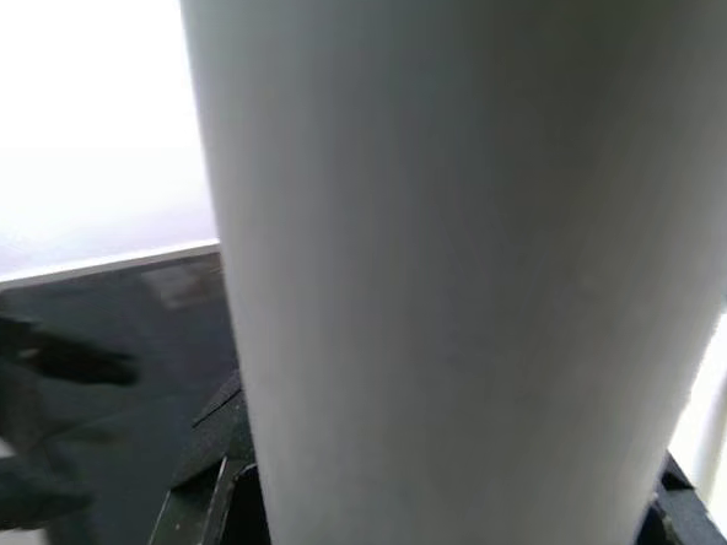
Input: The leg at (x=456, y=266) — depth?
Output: About 4.4 centimetres
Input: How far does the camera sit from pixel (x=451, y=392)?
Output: About 5.1 centimetres
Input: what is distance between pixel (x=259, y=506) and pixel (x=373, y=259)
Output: About 4.1 centimetres
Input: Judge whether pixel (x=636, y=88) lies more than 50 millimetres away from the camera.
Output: No
